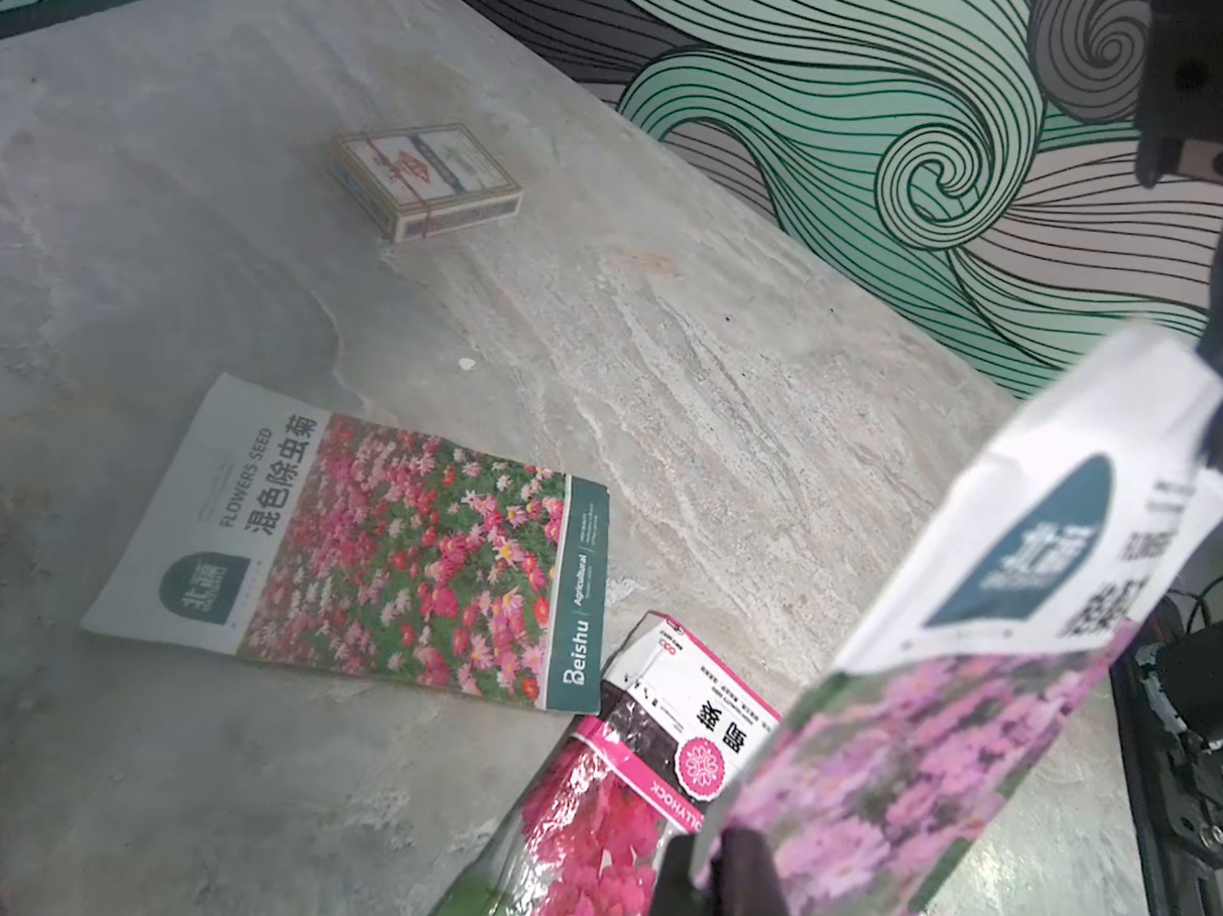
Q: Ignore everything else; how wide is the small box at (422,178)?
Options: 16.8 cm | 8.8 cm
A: 8.8 cm
